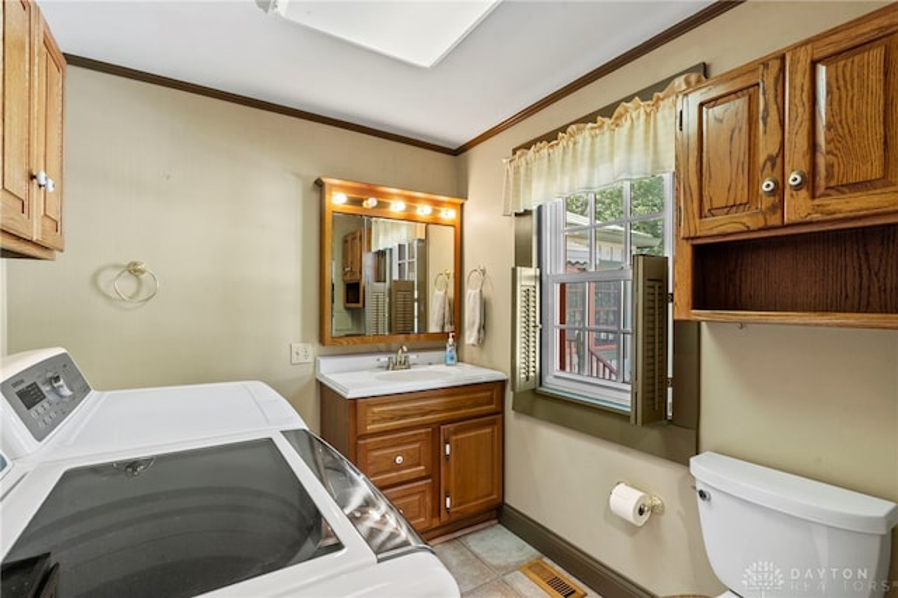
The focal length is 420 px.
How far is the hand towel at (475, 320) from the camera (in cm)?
268.2
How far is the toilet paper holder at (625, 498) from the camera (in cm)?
173.3
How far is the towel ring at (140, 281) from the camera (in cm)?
201.6
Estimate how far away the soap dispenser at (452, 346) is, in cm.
280.9
